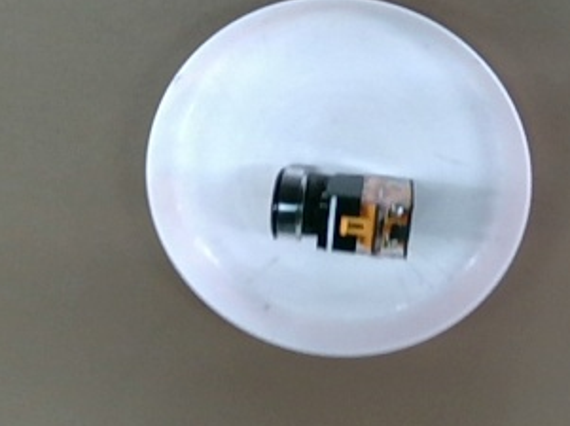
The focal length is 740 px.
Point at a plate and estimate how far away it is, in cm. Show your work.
Position in the image: (351, 84)
Edges: (146, 176), (529, 176)
Size in pixels = 529 - 146 = 383 px
Physical size ≈ 18.6 cm
Distance from the camera = focal length × physical size / size in pixels = 740 × 18.6 / 383 = 35.9 cm
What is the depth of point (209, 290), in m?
0.383
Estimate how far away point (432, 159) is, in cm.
36.4
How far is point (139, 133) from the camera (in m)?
0.362
